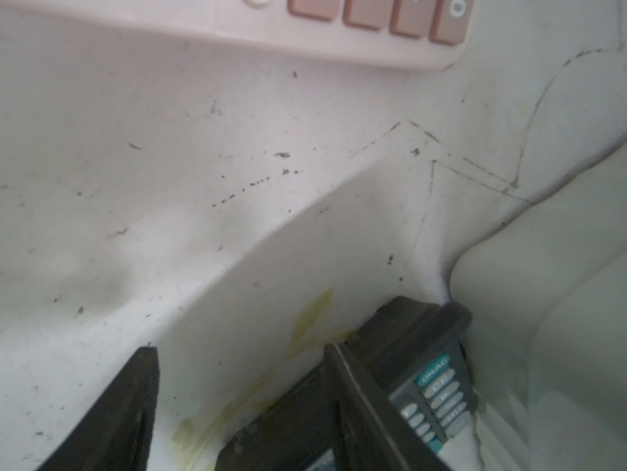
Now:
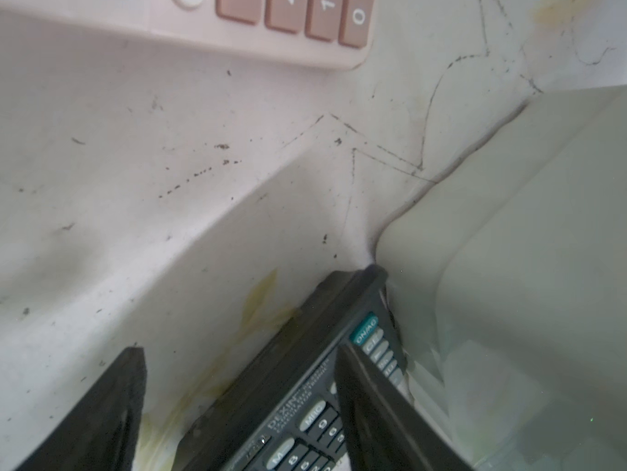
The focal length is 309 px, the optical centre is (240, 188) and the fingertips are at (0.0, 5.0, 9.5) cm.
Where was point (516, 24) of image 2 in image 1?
out of view
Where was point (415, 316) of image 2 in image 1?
[494, 356]
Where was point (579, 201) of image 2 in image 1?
out of view
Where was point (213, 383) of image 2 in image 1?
[257, 398]
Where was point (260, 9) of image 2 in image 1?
[339, 3]
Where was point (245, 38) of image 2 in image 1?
[319, 37]
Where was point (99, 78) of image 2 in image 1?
[157, 82]
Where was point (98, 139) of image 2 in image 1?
[155, 145]
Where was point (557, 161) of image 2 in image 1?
out of view
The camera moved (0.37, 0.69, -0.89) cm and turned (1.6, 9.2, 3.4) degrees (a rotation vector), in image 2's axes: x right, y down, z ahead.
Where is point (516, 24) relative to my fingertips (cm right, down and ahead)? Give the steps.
In image 1: out of view, so can't triangulate
Depth by eye ≈ 18.1 cm
Right of the camera ≈ 16.2 cm
Down from the camera ≈ -9.0 cm
Offset = (right, down, depth) - fingertips = (16.2, -9.0, 18.1) - (0.0, 5.0, 9.5) = (16.2, -14.0, 8.6) cm
Would closing now pinch that exact spot? no
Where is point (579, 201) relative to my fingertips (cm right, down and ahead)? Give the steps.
In image 1: out of view, so can't triangulate
Depth by eye ≈ 12.7 cm
Right of the camera = (x - centre x) · depth / focal length = (579 - 240) · 12.7 / 309 = 13.9 cm
Down from the camera = (y - centre y) · depth / focal length = (201 - 188) · 12.7 / 309 = 0.5 cm
Offset = (right, down, depth) - fingertips = (13.9, 0.5, 12.7) - (0.0, 5.0, 9.5) = (13.9, -4.5, 3.2) cm
Would closing now pinch that exact spot? no
